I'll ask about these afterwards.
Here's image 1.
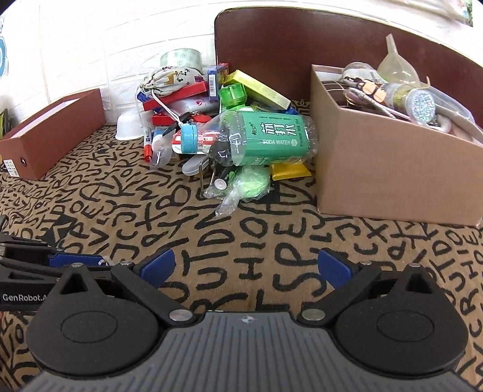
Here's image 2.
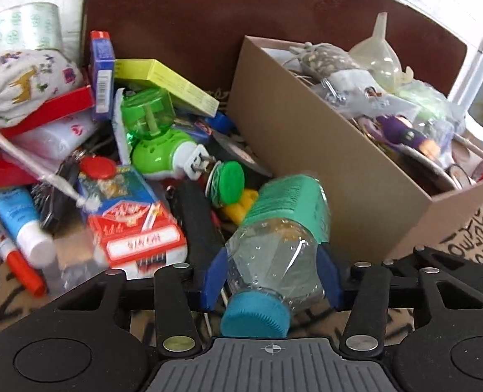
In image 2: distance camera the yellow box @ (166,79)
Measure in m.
Its depth is about 0.273 meters.
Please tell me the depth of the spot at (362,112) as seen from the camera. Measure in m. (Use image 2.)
0.276 meters from the camera.
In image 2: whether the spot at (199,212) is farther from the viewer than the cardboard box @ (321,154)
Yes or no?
No
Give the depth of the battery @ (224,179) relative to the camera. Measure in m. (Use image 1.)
I'd estimate 0.246 meters.
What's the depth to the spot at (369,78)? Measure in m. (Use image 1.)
Roughly 0.263 meters from the viewpoint.
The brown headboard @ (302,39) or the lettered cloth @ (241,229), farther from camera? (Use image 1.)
I think the brown headboard.
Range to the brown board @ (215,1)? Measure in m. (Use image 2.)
Approximately 0.320 meters.
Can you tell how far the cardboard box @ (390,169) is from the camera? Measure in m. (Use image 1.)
Its depth is about 0.187 meters.
